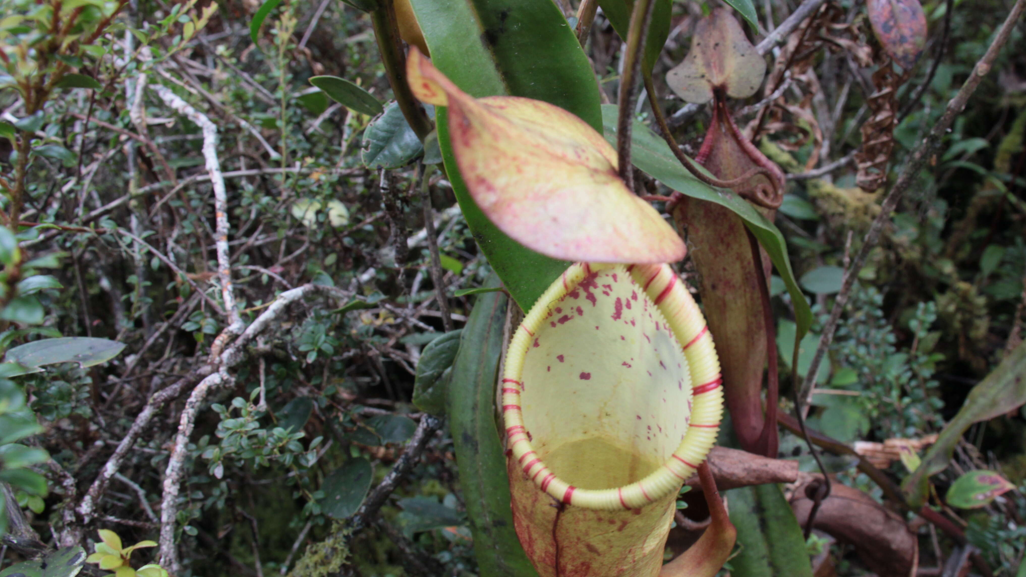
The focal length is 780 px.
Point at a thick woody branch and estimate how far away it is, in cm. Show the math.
Position in the image: (193, 408)
Opposite edges: (160, 562), (306, 284)
Apparent size = sqrt((306 - 160)^2 + (562 - 284)^2) = 314 px
Physical size: about 12.7 cm
Distance = focal length * physical size / apparent size = 780 * 12.7 / 314 = 31.5 cm
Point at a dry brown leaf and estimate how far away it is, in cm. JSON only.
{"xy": [863, 531], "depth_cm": 42.1}
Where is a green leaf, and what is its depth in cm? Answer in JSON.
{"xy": [491, 484], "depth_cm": 32.4}
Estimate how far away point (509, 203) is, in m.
0.194
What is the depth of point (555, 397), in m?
0.308
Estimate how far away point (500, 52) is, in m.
0.270
